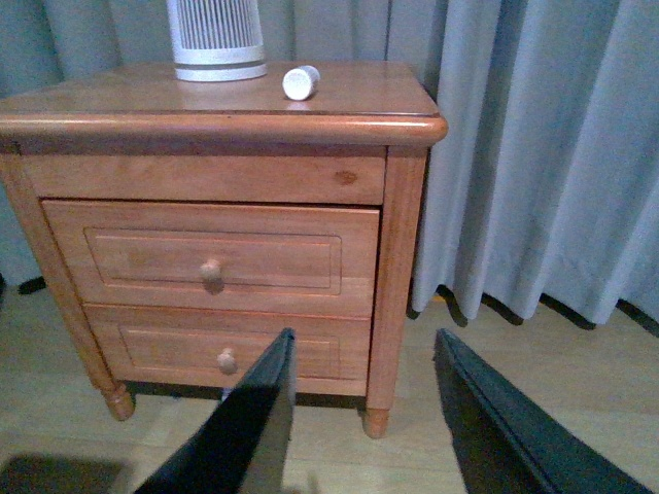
> In this picture, how far from the camera is the drawer at (135, 258) (inches)?
roughly 19.4 in
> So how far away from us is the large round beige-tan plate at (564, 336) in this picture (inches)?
I can't see the large round beige-tan plate here.
